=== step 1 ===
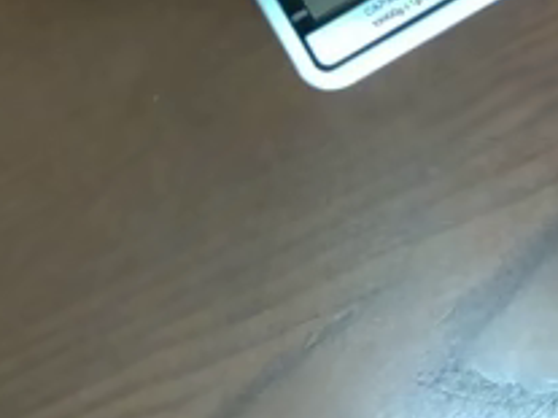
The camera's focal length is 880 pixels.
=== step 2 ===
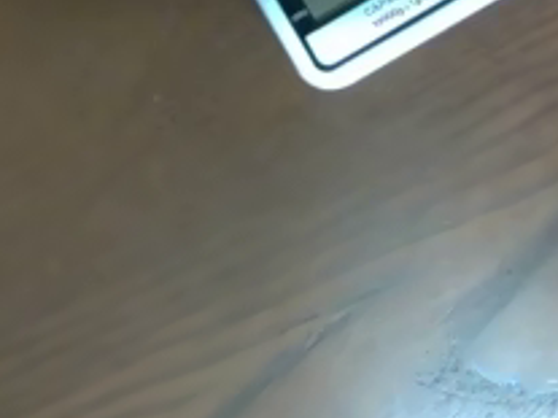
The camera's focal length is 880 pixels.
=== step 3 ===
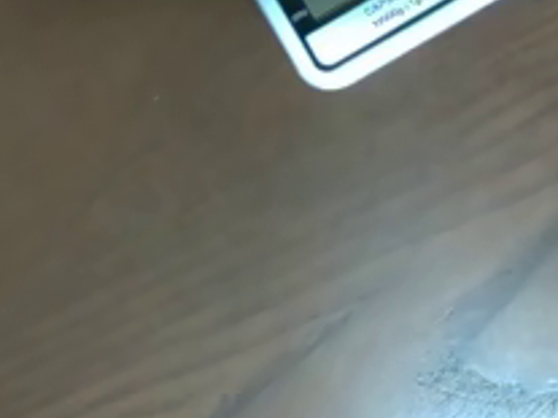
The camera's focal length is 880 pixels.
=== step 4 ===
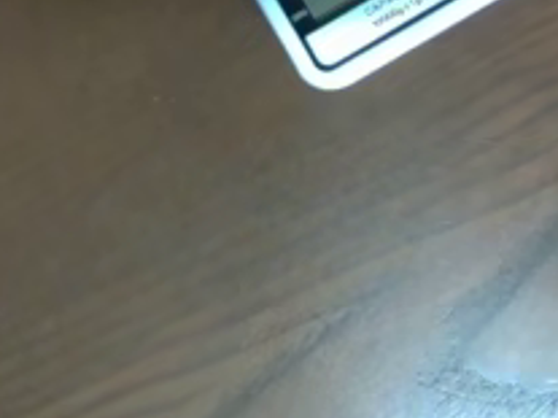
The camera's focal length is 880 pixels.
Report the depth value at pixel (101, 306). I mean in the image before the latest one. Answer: roughly 311 mm
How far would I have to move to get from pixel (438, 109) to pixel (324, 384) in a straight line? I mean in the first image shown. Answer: roughly 101 mm
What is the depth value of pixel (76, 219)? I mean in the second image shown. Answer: roughly 310 mm
